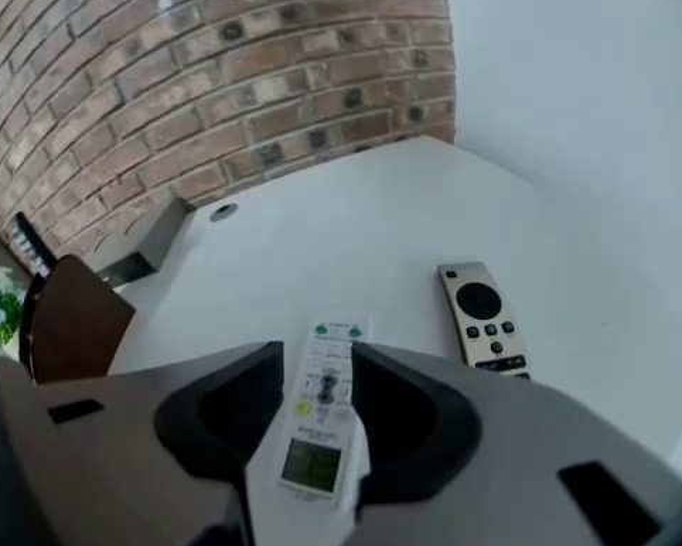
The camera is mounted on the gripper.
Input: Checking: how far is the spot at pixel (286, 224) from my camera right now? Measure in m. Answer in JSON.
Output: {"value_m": 0.291}
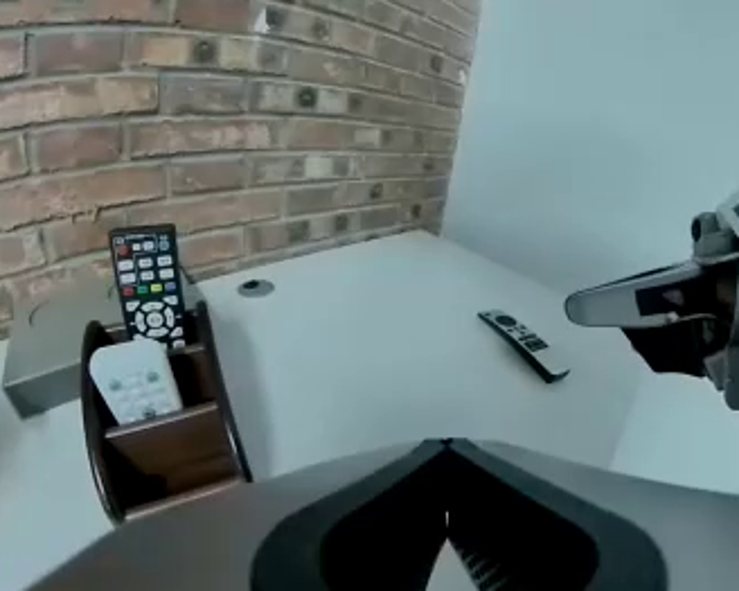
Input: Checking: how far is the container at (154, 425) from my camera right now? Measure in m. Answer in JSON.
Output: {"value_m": 0.225}
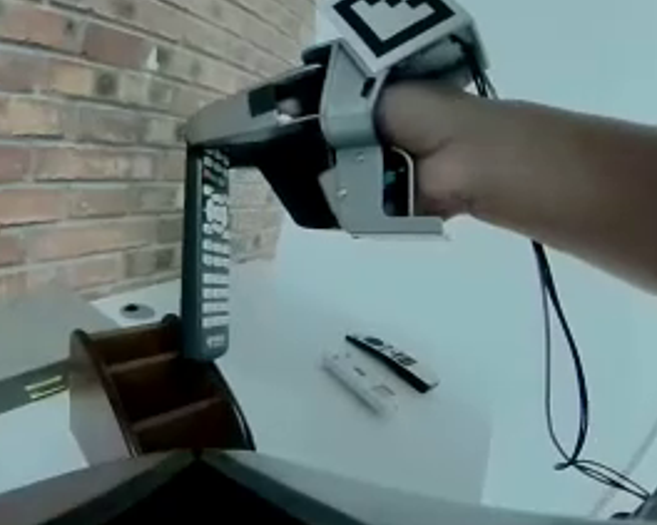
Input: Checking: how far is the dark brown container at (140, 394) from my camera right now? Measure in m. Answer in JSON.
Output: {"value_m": 0.269}
